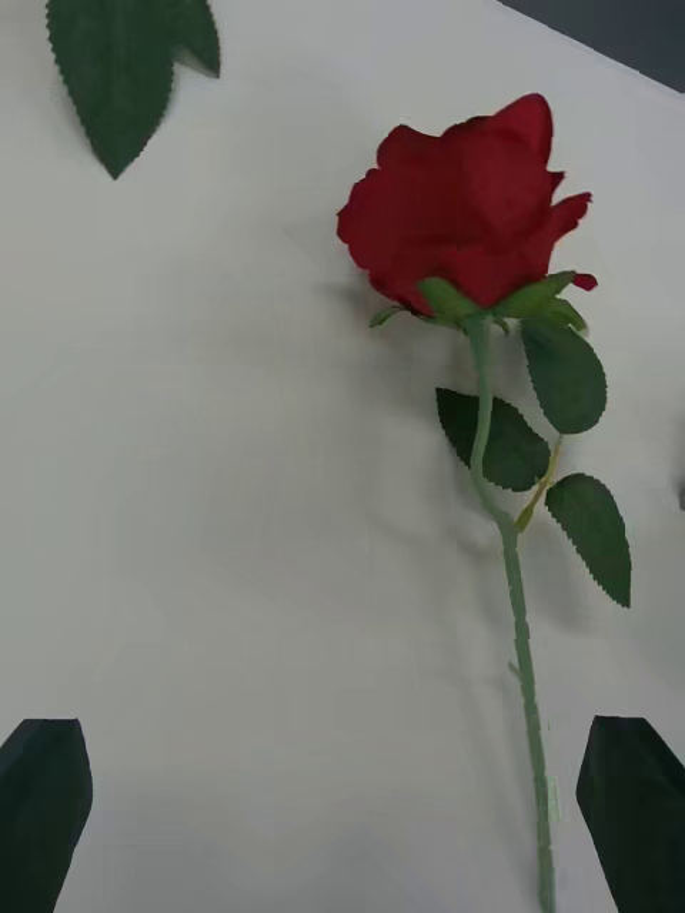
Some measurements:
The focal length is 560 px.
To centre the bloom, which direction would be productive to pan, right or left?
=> right
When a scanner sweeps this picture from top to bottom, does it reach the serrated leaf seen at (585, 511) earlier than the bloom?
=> no
